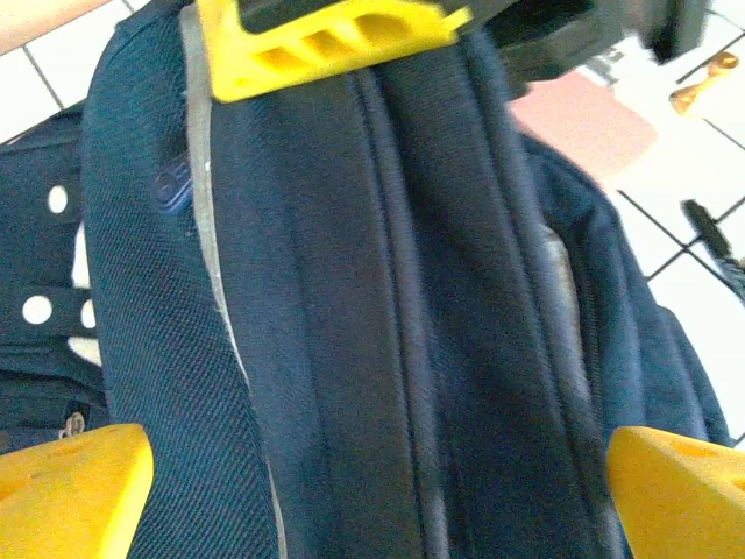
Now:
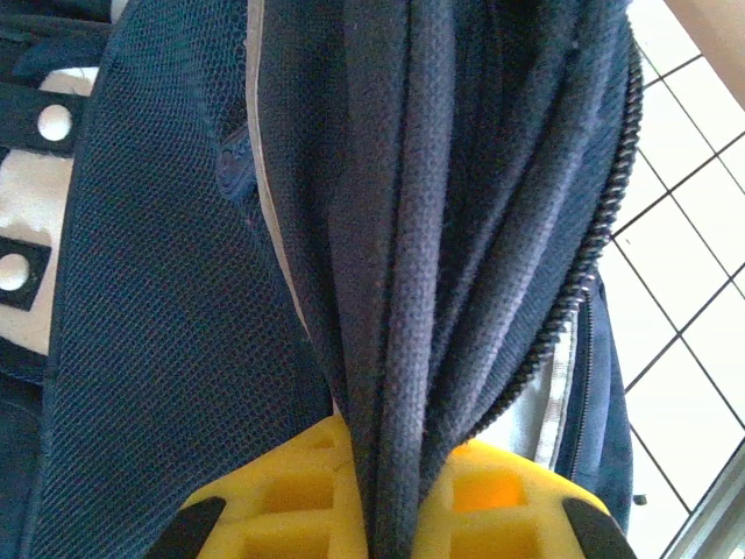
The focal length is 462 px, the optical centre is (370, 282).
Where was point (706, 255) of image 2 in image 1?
out of view
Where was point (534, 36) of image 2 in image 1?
moved
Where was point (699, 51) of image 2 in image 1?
out of view
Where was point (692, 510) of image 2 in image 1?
out of view
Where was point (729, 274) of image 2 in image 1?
out of view
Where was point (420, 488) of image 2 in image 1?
on the gripper
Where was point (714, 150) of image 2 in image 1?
out of view
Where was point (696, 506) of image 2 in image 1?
out of view
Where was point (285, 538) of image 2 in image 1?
on the gripper
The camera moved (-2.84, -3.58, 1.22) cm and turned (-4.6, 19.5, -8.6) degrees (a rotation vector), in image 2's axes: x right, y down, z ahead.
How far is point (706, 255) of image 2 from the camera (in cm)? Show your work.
In image 1: out of view, so can't triangulate
Estimated depth ≈ 43.2 cm
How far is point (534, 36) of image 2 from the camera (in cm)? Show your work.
In image 1: it moved, so can't triangulate
Estimated depth ≈ 6.5 cm
